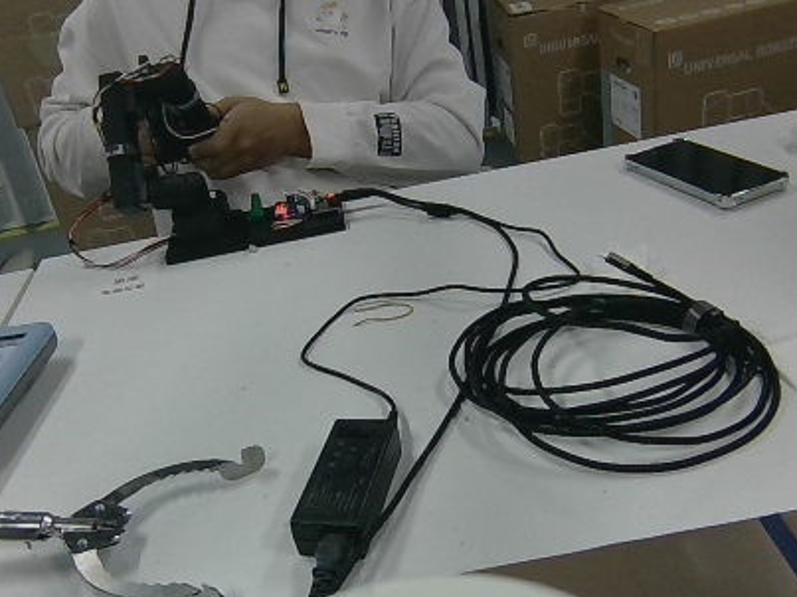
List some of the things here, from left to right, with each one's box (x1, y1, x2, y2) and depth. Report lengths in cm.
coiled black cable: [449, 255, 781, 472], 63.2 cm
black smartphone: [625, 138, 789, 208], 89.3 cm

